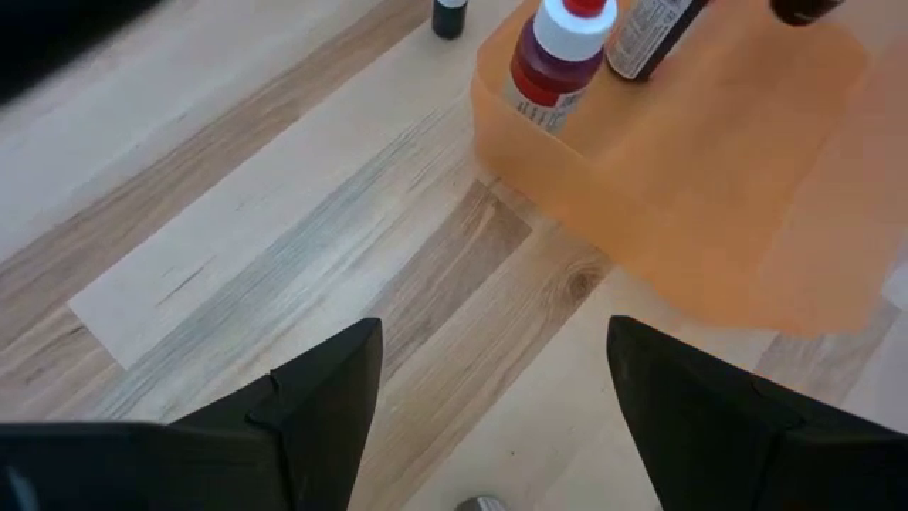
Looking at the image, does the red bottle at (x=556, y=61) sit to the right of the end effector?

yes

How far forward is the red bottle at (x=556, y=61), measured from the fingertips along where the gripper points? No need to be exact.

The red bottle at (x=556, y=61): 0.09 m.

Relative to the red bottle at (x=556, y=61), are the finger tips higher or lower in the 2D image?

The finger tips are lower in the 2D image.

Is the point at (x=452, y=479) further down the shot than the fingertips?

Yes.

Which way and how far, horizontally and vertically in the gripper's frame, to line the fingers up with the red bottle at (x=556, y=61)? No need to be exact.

The gripper should go 0.03 m to the right and 0.07 m up.

